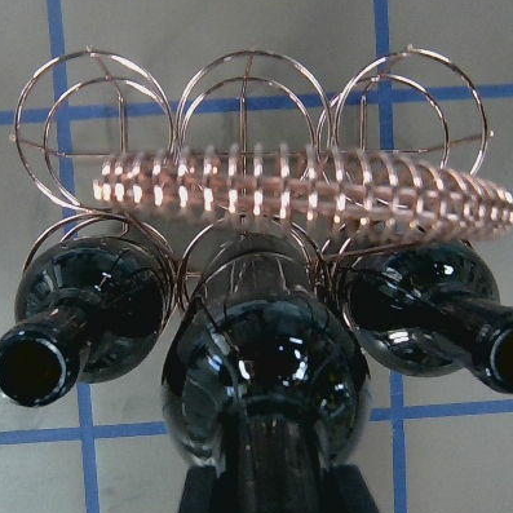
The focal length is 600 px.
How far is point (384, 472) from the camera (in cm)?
46.1
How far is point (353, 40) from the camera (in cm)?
43.5
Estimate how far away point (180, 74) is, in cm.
43.4
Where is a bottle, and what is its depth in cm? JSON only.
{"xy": [89, 304], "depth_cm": 24.5}
